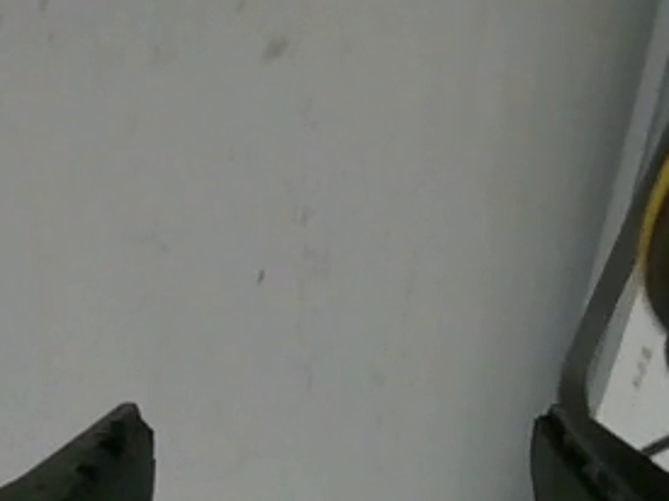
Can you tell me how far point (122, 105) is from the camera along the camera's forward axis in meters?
0.291

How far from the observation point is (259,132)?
0.323 meters

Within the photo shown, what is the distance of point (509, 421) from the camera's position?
0.519m

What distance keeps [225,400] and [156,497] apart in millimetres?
60

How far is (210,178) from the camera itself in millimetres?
325

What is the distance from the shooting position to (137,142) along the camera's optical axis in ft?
0.991

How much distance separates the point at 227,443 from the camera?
420 millimetres

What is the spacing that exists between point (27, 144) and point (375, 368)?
0.206m

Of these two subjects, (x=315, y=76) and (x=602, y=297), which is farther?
(x=602, y=297)

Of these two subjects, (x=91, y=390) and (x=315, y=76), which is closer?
(x=315, y=76)

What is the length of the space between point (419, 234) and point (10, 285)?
162 mm

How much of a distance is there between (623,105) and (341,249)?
133 millimetres

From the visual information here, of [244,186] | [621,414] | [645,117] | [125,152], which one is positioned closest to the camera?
[125,152]

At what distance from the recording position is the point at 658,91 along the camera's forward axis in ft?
1.200

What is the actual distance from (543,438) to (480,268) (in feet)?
0.947

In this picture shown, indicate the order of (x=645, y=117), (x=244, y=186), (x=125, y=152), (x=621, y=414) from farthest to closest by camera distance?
(x=621, y=414)
(x=645, y=117)
(x=244, y=186)
(x=125, y=152)

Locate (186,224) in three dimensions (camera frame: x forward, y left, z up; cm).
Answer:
(33.2, 5.1, 0.9)

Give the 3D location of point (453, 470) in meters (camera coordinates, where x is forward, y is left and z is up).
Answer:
(0.525, -0.066, -0.122)

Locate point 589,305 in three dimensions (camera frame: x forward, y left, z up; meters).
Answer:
(0.460, -0.123, -0.027)

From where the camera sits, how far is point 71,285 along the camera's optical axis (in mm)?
325

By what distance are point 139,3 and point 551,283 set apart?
0.254 m

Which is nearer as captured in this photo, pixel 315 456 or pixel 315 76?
pixel 315 76

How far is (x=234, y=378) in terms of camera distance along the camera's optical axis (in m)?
0.394
